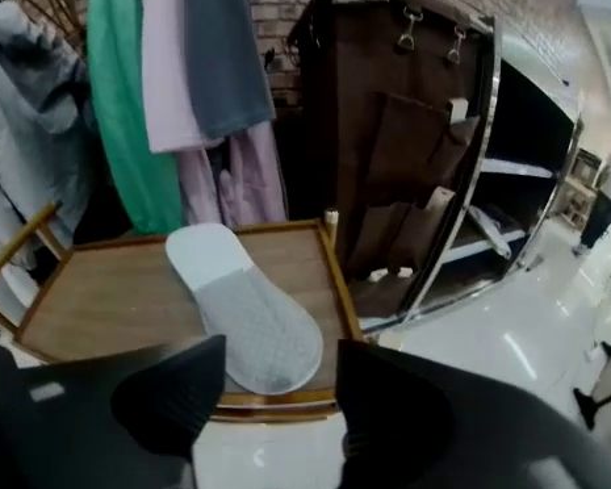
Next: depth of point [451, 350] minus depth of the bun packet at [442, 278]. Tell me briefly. I can't spot any bun packet.
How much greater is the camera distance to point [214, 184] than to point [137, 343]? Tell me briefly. Relative to point [137, 343], point [214, 184] is further back by 23.2 centimetres.
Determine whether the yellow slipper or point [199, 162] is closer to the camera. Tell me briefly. I can't spot any yellow slipper.
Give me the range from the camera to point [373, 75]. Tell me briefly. The camera sees point [373, 75] at a depth of 24.5 centimetres.
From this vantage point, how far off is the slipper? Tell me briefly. The slipper has a depth from the camera of 23.2 centimetres.
